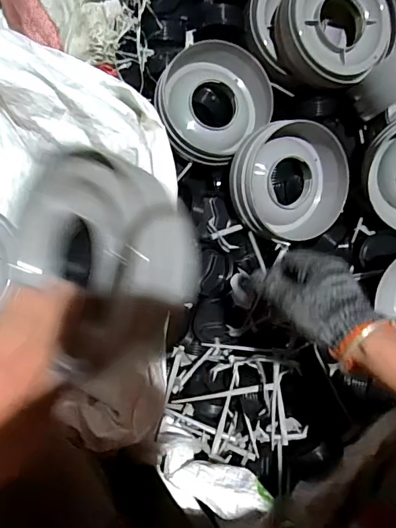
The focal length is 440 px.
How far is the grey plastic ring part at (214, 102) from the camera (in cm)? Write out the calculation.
Endpoints: (213, 40), (214, 165)
True size ≈ 17.4 cm
Size in the image = √((214 - 213)² + (165 - 40)²) = 125 px
Distance from the camera = focal length × true size / size in the image = 440 × 17.4 / 125 = 61.2 cm
